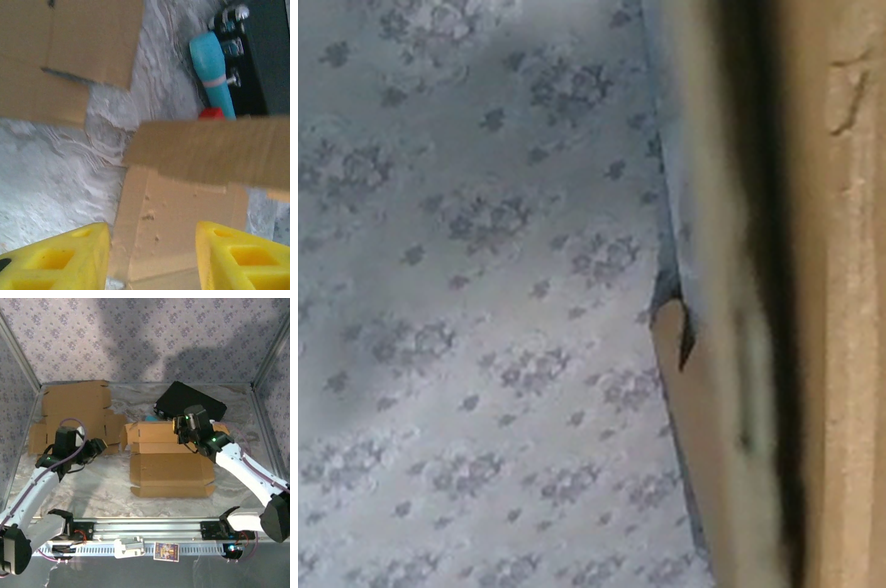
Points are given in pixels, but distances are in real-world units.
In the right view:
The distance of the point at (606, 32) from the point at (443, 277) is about 0.16 m.
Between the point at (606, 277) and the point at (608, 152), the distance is 0.09 m.
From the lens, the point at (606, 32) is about 0.55 m away.
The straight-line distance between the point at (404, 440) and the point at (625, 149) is 0.23 m.
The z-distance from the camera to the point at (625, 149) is 0.59 m.
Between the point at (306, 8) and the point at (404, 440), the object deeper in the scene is the point at (404, 440).
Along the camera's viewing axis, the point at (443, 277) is 0.58 m out.
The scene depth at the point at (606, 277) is 0.63 m.
